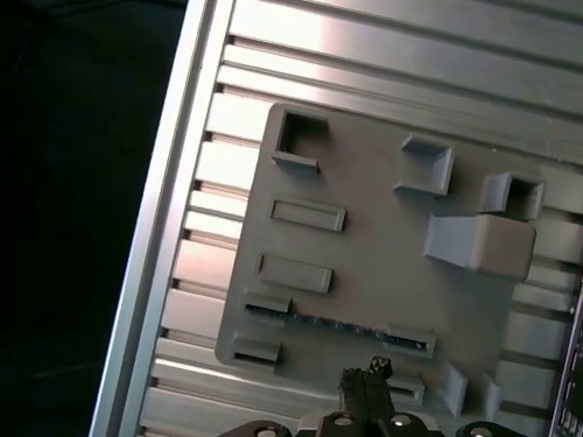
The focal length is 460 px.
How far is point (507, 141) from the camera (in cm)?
36.9
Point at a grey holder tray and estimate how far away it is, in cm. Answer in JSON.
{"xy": [338, 286], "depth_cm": 35.6}
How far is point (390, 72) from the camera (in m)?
0.369
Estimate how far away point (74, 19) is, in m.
1.144
